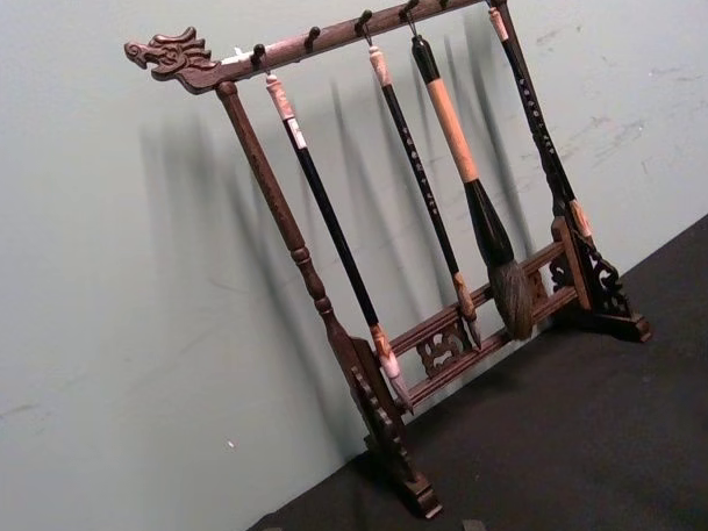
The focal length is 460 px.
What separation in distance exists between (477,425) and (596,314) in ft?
0.587

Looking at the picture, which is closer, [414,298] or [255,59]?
[255,59]

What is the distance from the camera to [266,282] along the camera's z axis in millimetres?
459

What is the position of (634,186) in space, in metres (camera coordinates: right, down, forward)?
(0.376, -0.106, 0.602)

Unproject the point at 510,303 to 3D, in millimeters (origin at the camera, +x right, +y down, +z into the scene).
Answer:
(139, 34, 403)

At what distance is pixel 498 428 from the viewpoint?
1.342 ft

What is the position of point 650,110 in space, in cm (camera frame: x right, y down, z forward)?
(40.5, -21.1, 61.0)

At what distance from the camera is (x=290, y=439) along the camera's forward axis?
0.465m

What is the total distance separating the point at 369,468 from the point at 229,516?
14.5cm

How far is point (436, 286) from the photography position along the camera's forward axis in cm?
50.5

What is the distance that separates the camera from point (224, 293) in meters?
0.448

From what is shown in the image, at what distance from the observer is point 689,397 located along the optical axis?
1.188 feet

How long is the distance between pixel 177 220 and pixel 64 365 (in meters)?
0.161

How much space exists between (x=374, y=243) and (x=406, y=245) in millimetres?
36

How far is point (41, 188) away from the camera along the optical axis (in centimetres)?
40.0

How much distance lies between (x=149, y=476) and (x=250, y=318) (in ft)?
0.559

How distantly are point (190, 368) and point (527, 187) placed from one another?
42.8 centimetres

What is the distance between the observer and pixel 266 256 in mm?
459

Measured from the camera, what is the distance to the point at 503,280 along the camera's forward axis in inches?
15.97
